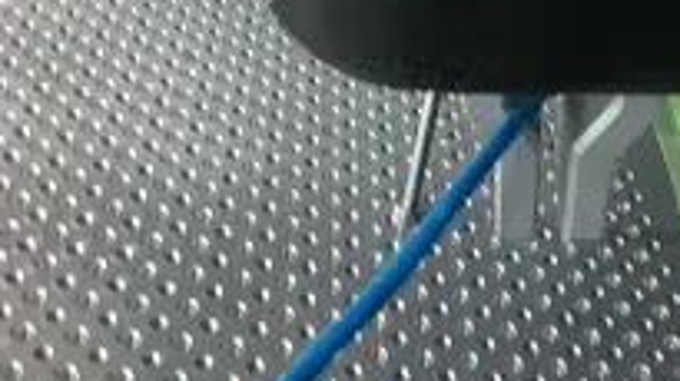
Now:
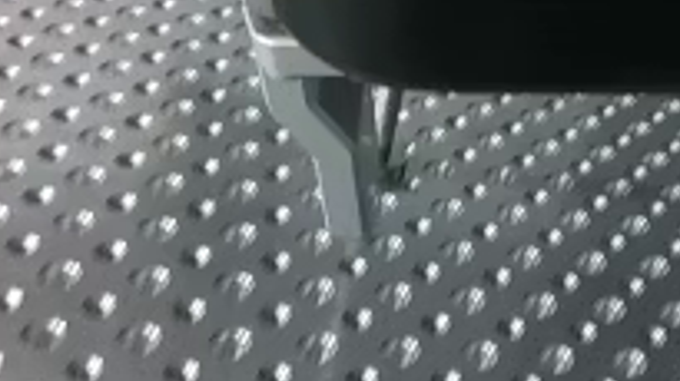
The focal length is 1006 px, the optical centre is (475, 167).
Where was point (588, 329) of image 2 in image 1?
[525, 314]
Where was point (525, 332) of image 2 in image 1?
[488, 315]
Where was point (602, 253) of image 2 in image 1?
[541, 268]
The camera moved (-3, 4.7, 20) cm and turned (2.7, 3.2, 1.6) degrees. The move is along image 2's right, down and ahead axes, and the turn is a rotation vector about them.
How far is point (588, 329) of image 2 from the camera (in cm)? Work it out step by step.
Same point in image 1: (525, 314)
Lens distortion: small
Without the rotation = (525, 314) rotated by (-2.7, -3.2, -1.6) degrees = (474, 362)
Disparity in x = 474 - 588 = -114 px
Pixels from centre = 474 - 475 = -1 px
Depth = (focal length · move right - pixels from centre · move ahead) / disparity = (1006 · (-3) - (-1) · 20) / (-114) = (-3018 - (-20)) / (-114) = -2998 / (-114) = 26.3 cm
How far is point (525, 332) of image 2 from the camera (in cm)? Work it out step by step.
Same point in image 1: (488, 315)
Lens distortion: small
Without the rotation = (488, 315) rotated by (-2.7, -3.2, -1.6) degrees = (436, 364)
Disparity in x = 436 - 525 = -89 px
Pixels from centre = 436 - 475 = -39 px
Depth = (focal length · move right - pixels from centre · move ahead) / disparity = (1006 · (-3) - (-39) · 20) / (-89) = (-3018 - (-780)) / (-89) = -2238 / (-89) = 25.1 cm
